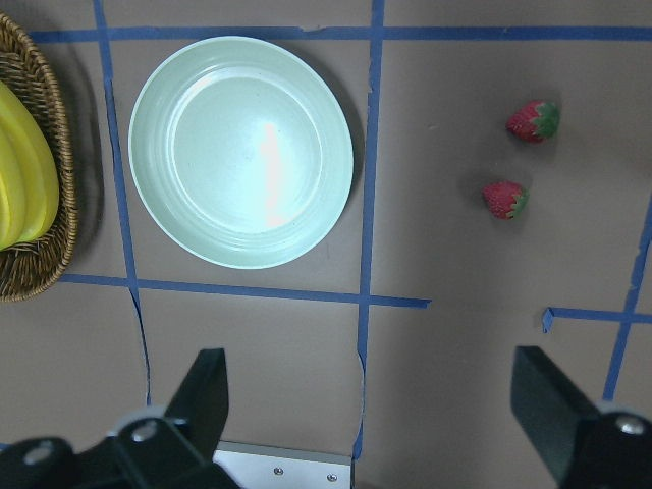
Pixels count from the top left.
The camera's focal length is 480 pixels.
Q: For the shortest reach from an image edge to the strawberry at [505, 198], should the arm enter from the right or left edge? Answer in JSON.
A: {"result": "right"}
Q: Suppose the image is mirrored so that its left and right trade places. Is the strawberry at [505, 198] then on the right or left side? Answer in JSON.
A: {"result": "left"}
